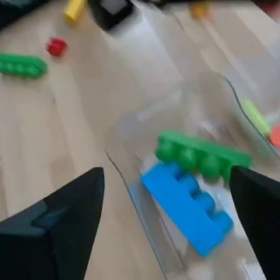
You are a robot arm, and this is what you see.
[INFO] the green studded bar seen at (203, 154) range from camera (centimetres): 33.5
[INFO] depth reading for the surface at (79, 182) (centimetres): 8.8
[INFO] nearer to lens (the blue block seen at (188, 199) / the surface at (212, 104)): blue block seen at (188, 199)
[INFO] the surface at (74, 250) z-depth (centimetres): 7.4
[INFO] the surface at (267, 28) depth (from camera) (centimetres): 42.3
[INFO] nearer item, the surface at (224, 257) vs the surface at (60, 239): surface at (60, 239)
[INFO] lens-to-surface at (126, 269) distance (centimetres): 35.4
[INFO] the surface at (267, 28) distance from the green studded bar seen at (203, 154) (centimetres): 26.3
